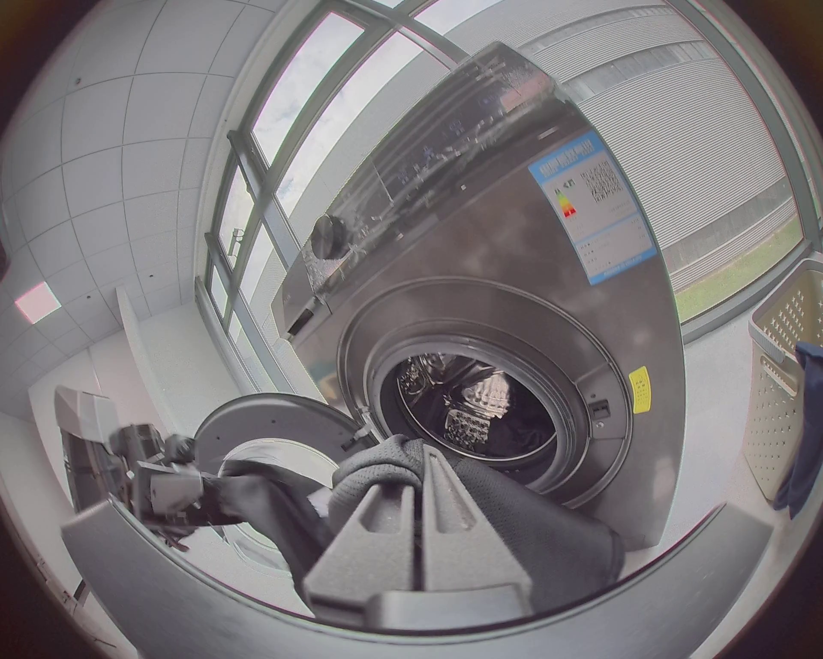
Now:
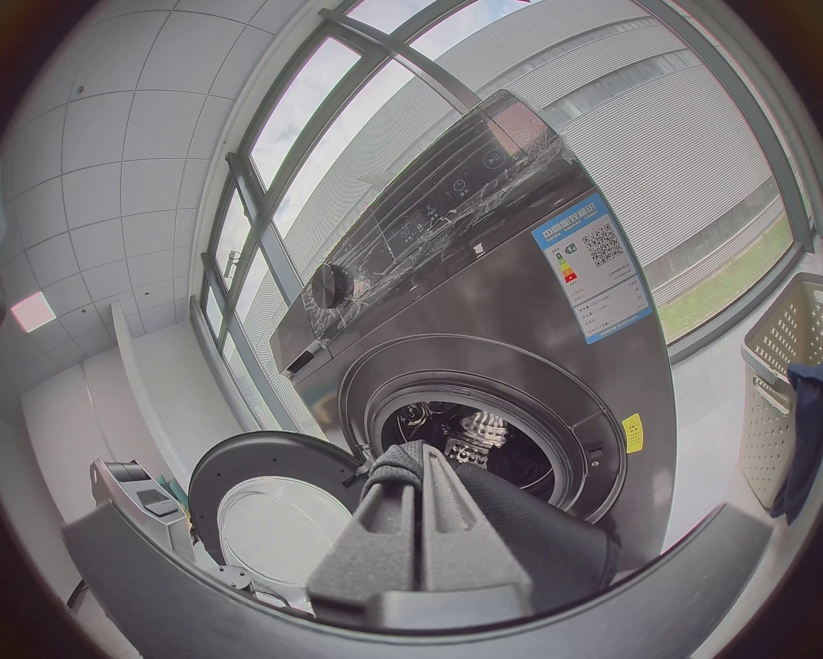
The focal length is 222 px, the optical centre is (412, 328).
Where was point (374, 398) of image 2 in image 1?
[373, 354]
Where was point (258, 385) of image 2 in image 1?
[264, 362]
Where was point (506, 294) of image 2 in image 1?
[505, 231]
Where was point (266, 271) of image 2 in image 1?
[271, 249]
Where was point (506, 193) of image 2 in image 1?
[501, 130]
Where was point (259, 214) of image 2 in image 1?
[261, 190]
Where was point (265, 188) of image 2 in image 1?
[268, 164]
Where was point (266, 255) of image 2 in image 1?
[270, 231]
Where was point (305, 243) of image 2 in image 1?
[309, 219]
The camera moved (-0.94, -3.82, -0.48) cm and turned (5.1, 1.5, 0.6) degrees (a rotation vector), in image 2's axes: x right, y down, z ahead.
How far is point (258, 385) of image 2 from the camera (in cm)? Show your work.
Match in image 1: (264, 362)
Lens distortion: too large to triangulate
Depth by eye ≈ 230.8 cm
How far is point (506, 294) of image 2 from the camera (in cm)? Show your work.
Match in image 1: (505, 231)
Lens distortion: too large to triangulate
Depth by eye ≈ 18.8 cm
